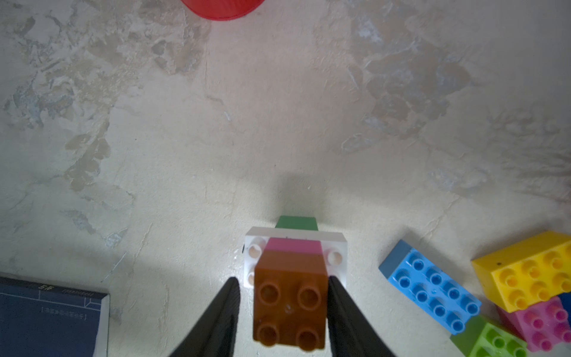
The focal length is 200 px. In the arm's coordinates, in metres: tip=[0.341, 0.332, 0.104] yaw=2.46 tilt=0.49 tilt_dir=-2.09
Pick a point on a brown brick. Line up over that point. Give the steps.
Brown brick: at (289, 309)
Going straight down, the gripper lands at: (283, 291)
Offset right in the image: about 0.003 m
Offset up in the image: about -0.002 m
Image right, in the arm's axes = (cos(yaw), sin(yaw)) = (cos(2.46), sin(2.46)) = (-0.777, 0.630)
Image up, in the arm's axes = (-sin(yaw), cos(yaw)) = (-0.630, -0.777)
Move = offset right * image right + offset up * image up = 0.003 * (-0.777, 0.630) + (-0.002) * (-0.630, -0.777) = (-0.001, 0.003) m
Goal = tip + move = (0.341, 0.332) + (-0.001, 0.003) = (0.340, 0.335) m
Distance to move = sqrt((-0.001)^2 + 0.003^2) = 0.003 m
Lined up already (within 0.02 m)? 0.003 < 0.02, so yes
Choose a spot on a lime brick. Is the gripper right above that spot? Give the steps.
Lime brick: at (491, 343)
Going straight down, the gripper lands at: (283, 291)
Offset right in the image: about 0.151 m
Offset up in the image: about -0.063 m
Image right, in the arm's axes = (cos(yaw), sin(yaw)) = (cos(2.46), sin(2.46)) = (-0.777, 0.630)
Image up, in the arm's axes = (-sin(yaw), cos(yaw)) = (-0.630, -0.777)
Move = offset right * image right + offset up * image up = 0.151 * (-0.777, 0.630) + (-0.063) * (-0.630, -0.777) = (-0.078, 0.144) m
Goal = tip + move = (0.341, 0.332) + (-0.078, 0.144) = (0.263, 0.476) m
Distance to move = sqrt((-0.078)^2 + 0.144^2) = 0.164 m
Lined up (within 0.02 m)? 0.164 >= 0.02, so no
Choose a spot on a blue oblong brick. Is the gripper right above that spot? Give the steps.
Blue oblong brick: at (432, 284)
Going straight down, the gripper lands at: (283, 291)
Offset right in the image: about 0.108 m
Offset up in the image: about -0.023 m (measured parallel to the ground, though from here the point appears above the landing spot)
Image right, in the arm's axes = (cos(yaw), sin(yaw)) = (cos(2.46), sin(2.46)) = (-0.777, 0.630)
Image up, in the arm's axes = (-sin(yaw), cos(yaw)) = (-0.630, -0.777)
Move = offset right * image right + offset up * image up = 0.108 * (-0.777, 0.630) + (-0.023) * (-0.630, -0.777) = (-0.069, 0.086) m
Goal = tip + move = (0.341, 0.332) + (-0.069, 0.086) = (0.272, 0.418) m
Distance to move = sqrt((-0.069)^2 + 0.086^2) = 0.110 m
Lined up (within 0.02 m)? 0.110 >= 0.02, so no
